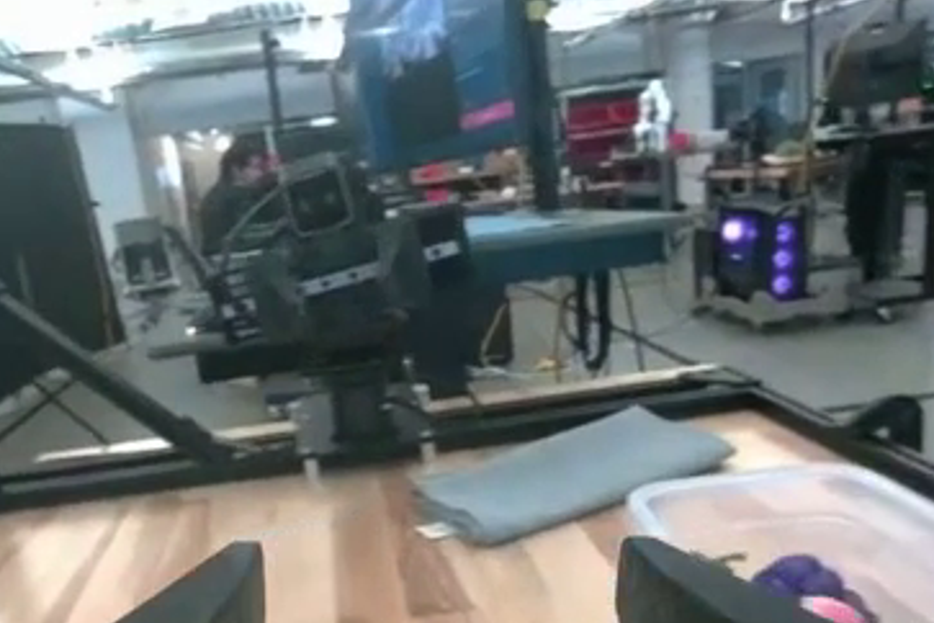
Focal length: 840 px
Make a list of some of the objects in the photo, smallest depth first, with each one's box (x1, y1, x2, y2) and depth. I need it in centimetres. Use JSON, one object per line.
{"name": "gray cloth", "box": [414, 407, 733, 546], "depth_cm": 63.8}
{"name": "computer monitor", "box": [826, 21, 929, 111], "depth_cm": 400.0}

